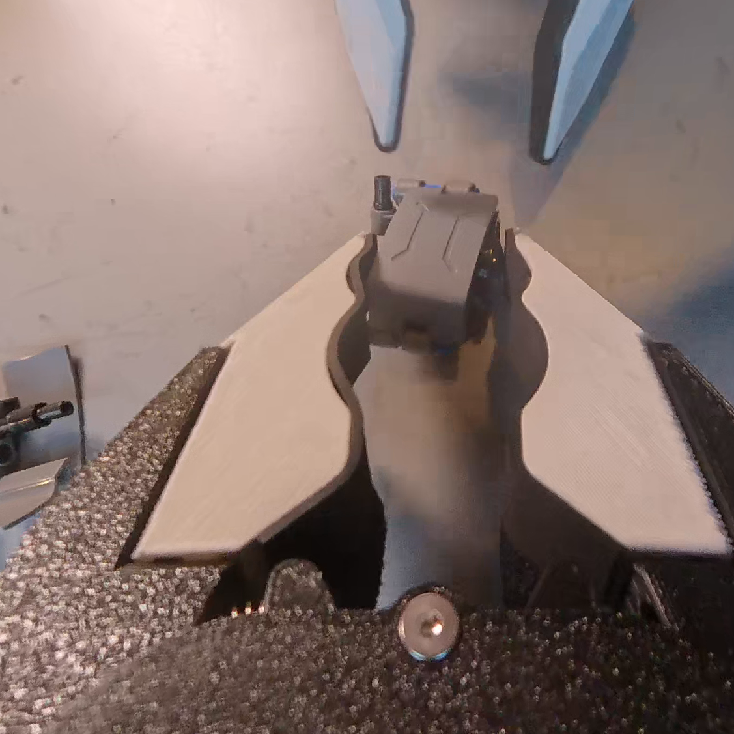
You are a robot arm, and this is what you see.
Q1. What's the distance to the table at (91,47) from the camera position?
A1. Roughly 8.1 in from the viewpoint.

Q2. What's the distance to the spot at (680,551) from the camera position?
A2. Roughly 2.4 in from the viewpoint.

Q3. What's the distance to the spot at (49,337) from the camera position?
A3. Roughly 7.7 in from the viewpoint.

